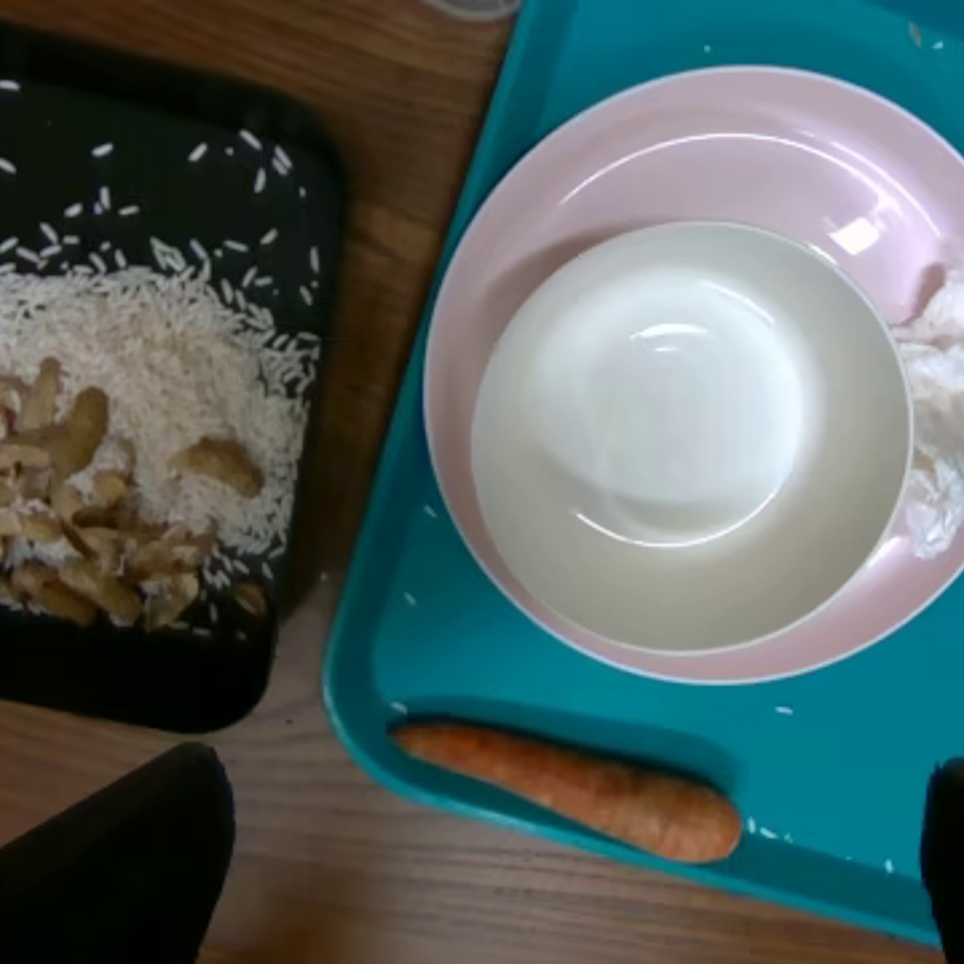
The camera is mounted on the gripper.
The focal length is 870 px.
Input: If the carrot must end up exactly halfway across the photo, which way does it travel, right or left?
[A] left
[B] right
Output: A
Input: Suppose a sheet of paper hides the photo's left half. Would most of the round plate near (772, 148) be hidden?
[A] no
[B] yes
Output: A
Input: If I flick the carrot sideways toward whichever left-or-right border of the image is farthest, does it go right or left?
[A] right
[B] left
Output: B
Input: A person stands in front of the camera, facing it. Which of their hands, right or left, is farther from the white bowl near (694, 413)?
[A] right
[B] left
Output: A
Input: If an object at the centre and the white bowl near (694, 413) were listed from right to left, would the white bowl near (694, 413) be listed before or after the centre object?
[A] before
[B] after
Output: A
